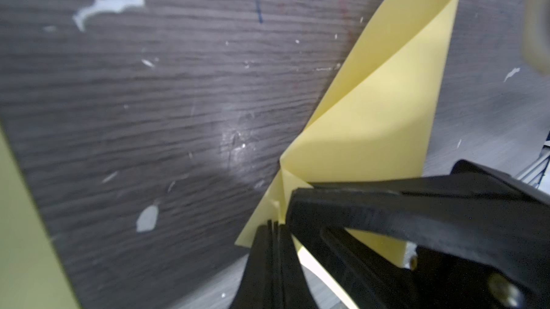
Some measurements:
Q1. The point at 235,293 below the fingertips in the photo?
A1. Yes.

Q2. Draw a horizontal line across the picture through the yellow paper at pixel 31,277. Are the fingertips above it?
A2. Yes.

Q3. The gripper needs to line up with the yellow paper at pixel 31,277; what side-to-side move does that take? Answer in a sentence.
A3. Lining my fingers up with the yellow paper at pixel 31,277 takes a sideways move of 0.065m to the left.

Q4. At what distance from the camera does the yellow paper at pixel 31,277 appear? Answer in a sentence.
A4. The distance from the camera to the yellow paper at pixel 31,277 is 0.057m.

